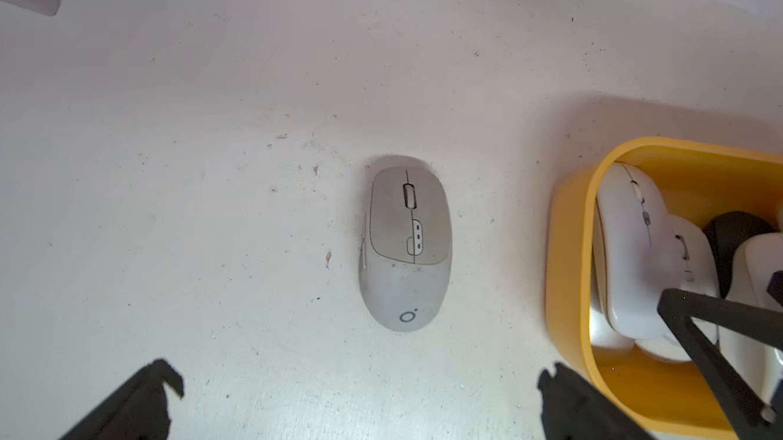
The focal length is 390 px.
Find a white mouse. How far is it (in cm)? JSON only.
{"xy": [406, 243], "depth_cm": 26.2}
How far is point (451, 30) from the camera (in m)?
0.322
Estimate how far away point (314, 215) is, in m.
0.295
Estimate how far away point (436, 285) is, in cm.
26.6
